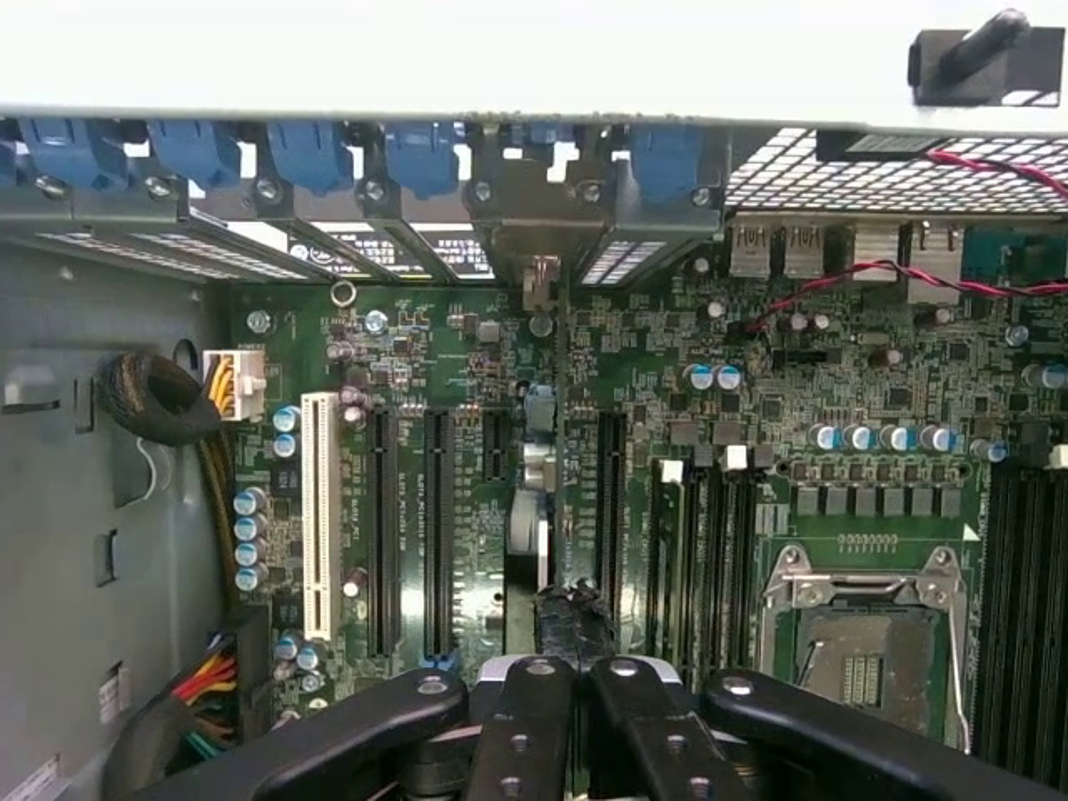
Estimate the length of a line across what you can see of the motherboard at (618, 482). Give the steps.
Physical size ≈ 27.5 cm
Endpoints: (238, 464), (993, 501)
Size in pixels = √((993 − 238)² + (501 − 464)²) = 756 px
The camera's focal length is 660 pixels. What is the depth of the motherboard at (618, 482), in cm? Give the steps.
Depth = focal length × physical size / size in pixels = 660 × 27.5 / 756 = 24.0 cm
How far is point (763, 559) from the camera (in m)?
0.24
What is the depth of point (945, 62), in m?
0.08
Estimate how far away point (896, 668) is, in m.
0.24
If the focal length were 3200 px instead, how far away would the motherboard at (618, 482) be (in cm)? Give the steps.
Depth = focal length × physical size / size in pixels = 3200 × 27.5 / 756 = 116.4 cm
